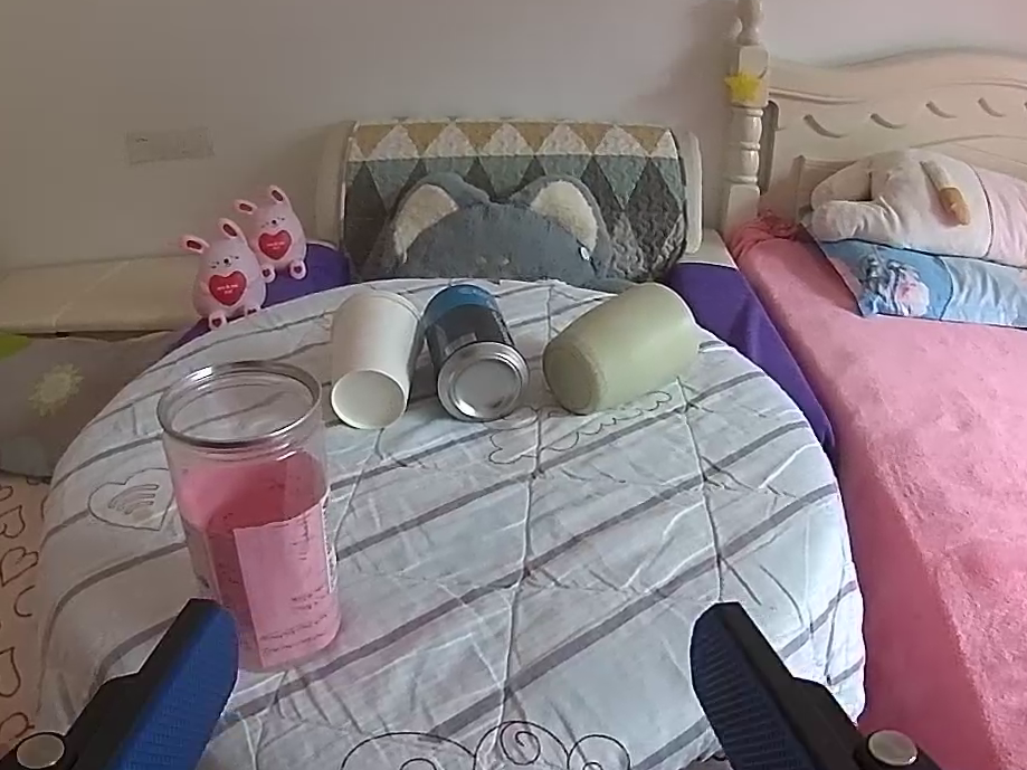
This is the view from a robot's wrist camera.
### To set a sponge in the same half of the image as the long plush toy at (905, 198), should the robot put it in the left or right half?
right

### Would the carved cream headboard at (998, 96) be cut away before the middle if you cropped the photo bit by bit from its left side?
no

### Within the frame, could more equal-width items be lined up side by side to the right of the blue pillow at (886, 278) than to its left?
no

